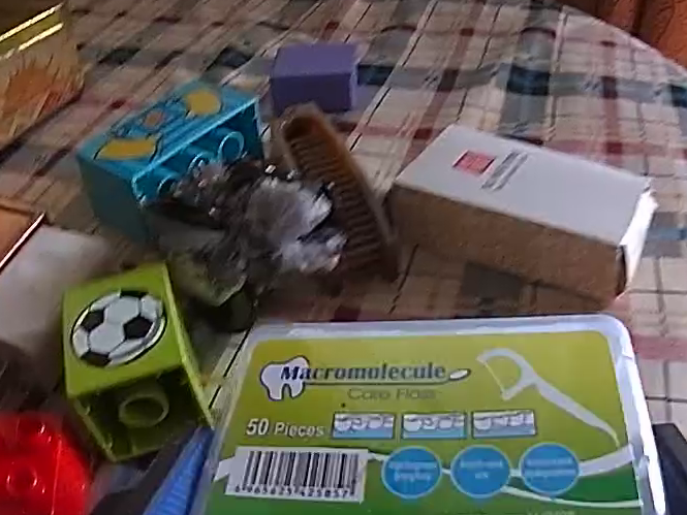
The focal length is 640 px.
**If you cut the photo in half but wanted to keep the white box at pixel [540, 215], which half would you keep, left or right?
[A] left
[B] right**
[B]

**Does dragging the white box at pixel [540, 215] leftward take it away from the middle of the image?
[A] yes
[B] no**
[B]

